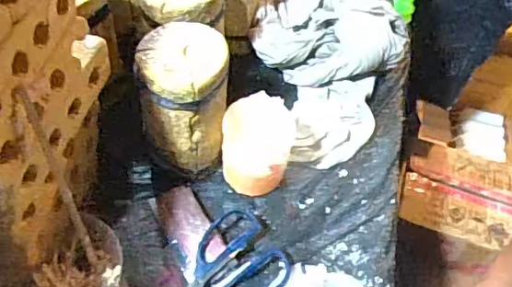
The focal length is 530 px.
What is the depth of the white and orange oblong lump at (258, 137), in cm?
57.0
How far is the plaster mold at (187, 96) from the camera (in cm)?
55.9
